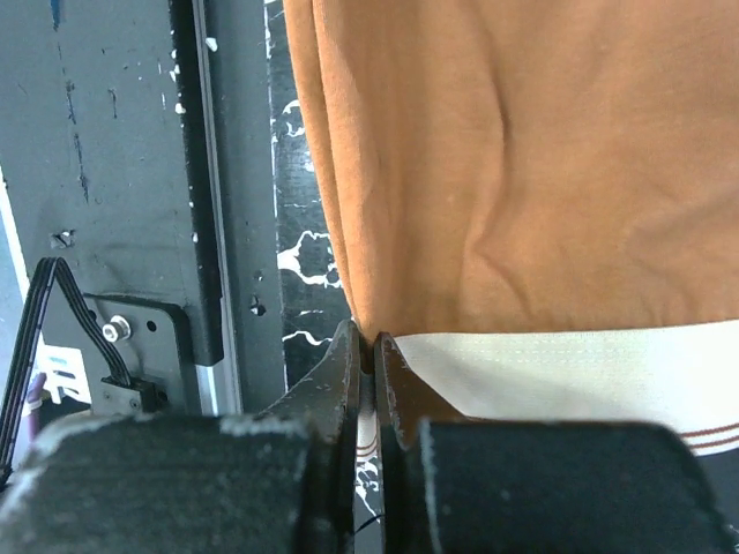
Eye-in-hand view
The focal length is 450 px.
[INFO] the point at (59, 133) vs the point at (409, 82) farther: The point at (59, 133).
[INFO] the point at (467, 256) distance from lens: 158 millimeters.
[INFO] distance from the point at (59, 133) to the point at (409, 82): 178 millimeters.
